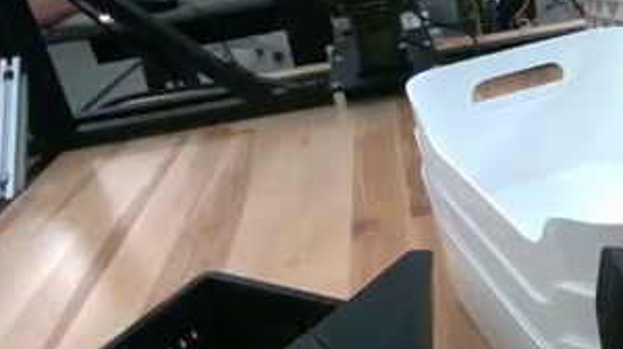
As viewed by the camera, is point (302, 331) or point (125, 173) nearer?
point (302, 331)

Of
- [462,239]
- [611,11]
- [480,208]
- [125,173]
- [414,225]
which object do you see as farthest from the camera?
[125,173]

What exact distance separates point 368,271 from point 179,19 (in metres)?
0.84

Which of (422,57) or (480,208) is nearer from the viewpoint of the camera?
(480,208)

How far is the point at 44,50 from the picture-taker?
75.6 cm

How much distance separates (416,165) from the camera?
1.817 feet

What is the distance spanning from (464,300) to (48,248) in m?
0.34

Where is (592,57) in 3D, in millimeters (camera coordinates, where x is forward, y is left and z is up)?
(373, -166, 70)

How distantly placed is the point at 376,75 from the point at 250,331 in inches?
17.72

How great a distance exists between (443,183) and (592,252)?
0.390 feet

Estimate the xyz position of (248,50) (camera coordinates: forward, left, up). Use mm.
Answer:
(1163, 99, 207)

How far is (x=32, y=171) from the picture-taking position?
747mm

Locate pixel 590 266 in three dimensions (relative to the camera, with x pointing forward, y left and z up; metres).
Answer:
(0.197, -0.087, -0.029)

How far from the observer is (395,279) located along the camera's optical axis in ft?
0.30

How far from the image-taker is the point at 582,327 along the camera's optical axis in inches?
8.28

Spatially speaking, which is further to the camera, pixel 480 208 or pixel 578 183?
pixel 578 183

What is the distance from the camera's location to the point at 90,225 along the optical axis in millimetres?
579

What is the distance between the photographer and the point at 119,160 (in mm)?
711

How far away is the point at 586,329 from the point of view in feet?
0.69

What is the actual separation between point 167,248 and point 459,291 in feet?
0.78

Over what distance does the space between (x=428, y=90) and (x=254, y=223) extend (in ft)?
0.69

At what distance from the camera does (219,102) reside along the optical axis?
30.39 inches

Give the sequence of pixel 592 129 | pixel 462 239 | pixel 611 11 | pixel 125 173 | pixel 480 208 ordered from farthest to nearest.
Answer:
pixel 125 173 → pixel 611 11 → pixel 592 129 → pixel 462 239 → pixel 480 208
